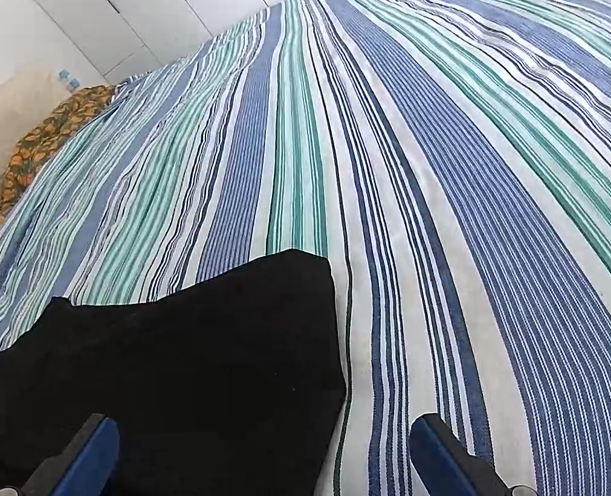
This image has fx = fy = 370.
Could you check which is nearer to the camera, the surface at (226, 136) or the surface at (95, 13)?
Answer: The surface at (226, 136)
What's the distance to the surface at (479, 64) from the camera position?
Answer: 0.323 metres
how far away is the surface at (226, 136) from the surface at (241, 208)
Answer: 0.188 metres
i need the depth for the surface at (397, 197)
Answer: 0.246 metres
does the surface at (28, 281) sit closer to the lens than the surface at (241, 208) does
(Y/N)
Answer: N
